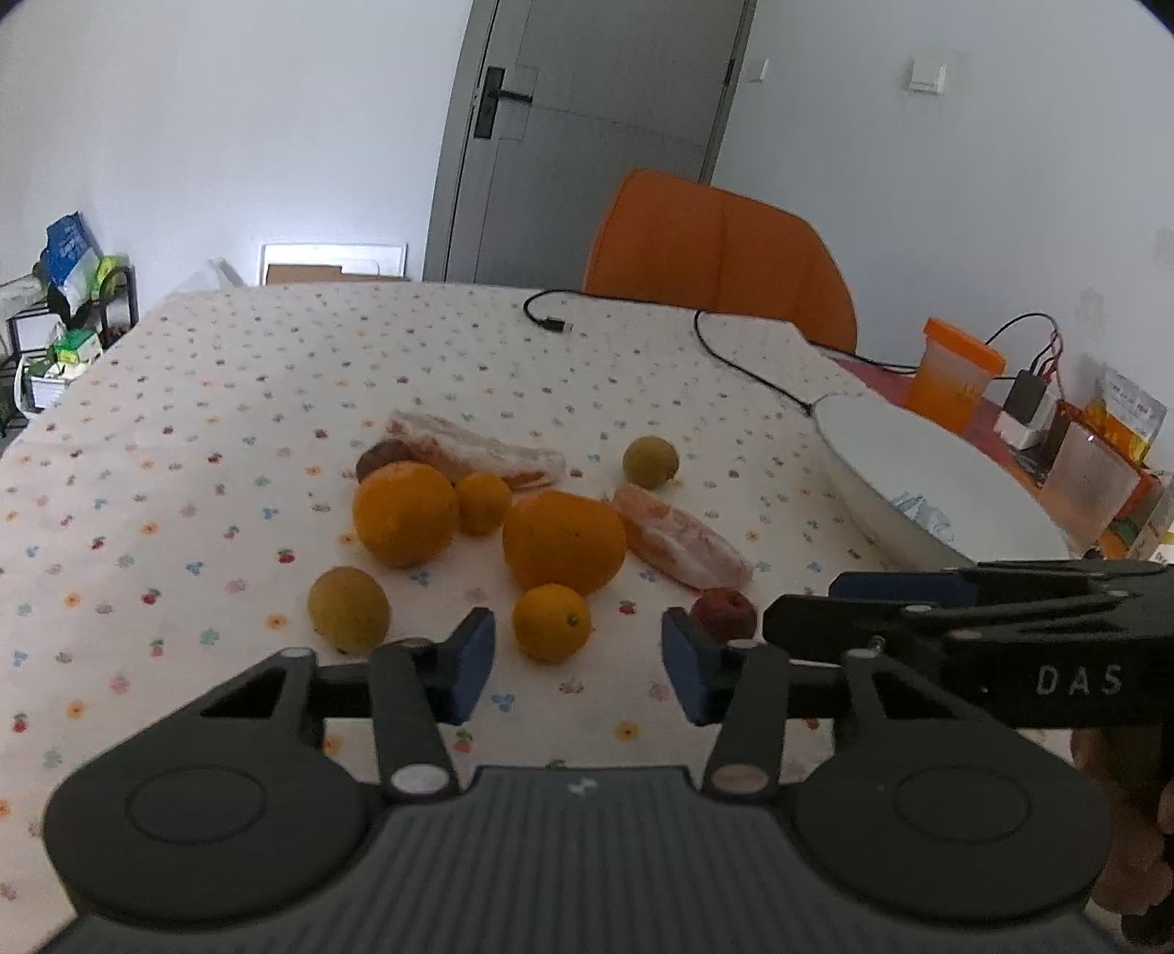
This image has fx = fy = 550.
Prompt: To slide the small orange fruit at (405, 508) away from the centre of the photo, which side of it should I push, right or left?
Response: Right.

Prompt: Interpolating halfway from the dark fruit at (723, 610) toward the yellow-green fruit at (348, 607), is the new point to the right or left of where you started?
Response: Left.

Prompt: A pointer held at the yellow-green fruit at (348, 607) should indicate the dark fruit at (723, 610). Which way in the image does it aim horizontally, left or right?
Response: Right.

